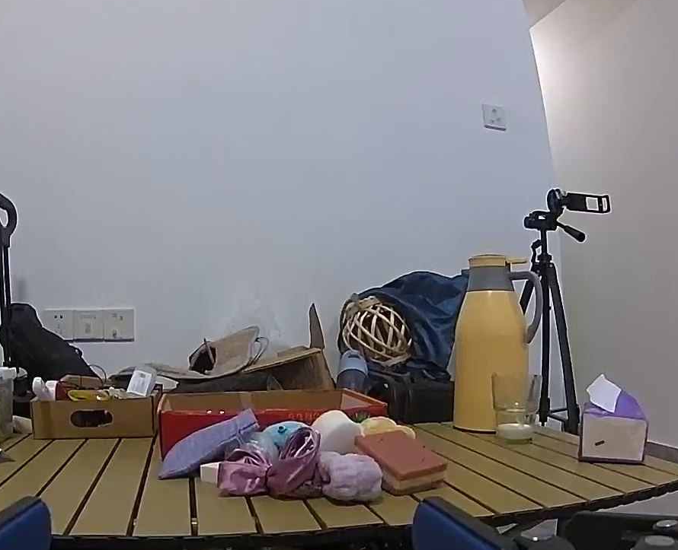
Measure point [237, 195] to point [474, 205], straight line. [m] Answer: Around 0.75 meters
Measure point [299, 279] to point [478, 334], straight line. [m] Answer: Around 0.73 meters
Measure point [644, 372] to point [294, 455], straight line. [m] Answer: Around 2.48 meters
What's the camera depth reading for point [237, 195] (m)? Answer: Around 1.59 meters
